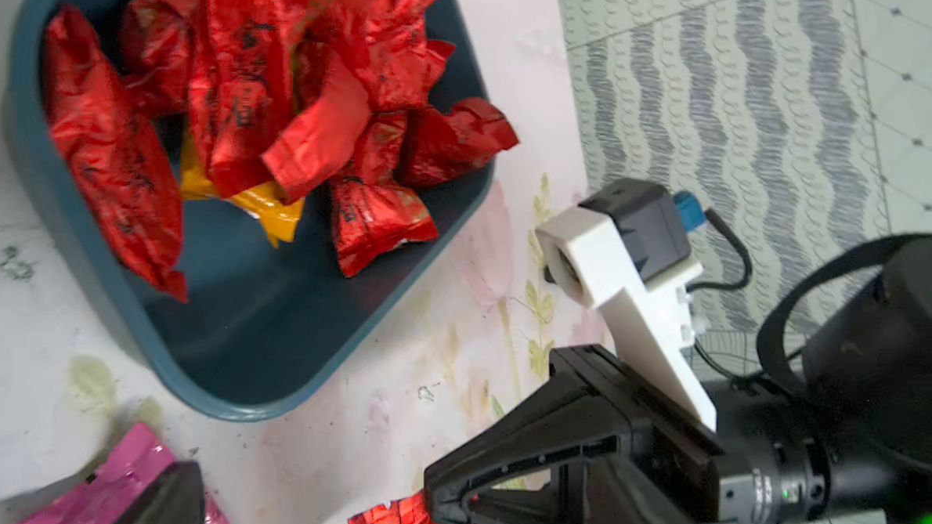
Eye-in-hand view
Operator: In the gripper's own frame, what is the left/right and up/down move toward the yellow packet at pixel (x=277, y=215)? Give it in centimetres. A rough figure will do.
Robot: Left: 5 centimetres, then down: 3 centimetres
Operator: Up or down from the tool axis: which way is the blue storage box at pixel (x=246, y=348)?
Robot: Down
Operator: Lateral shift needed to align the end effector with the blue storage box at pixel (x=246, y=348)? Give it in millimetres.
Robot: Left: 69 millimetres
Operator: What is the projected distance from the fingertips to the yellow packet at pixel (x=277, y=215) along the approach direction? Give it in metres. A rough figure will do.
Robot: Roughly 0.15 metres
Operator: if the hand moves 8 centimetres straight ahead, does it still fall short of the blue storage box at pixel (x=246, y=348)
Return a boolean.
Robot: True
